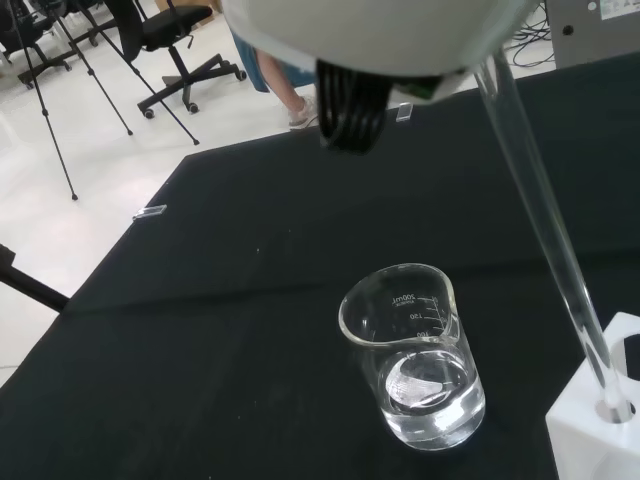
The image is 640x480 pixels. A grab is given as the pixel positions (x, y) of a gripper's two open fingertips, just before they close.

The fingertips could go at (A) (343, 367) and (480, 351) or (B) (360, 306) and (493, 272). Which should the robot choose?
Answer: A

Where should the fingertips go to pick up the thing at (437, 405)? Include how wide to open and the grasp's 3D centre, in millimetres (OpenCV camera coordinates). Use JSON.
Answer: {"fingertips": [[338, 355], [482, 320]], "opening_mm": 87, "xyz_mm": [50, 57, 358]}

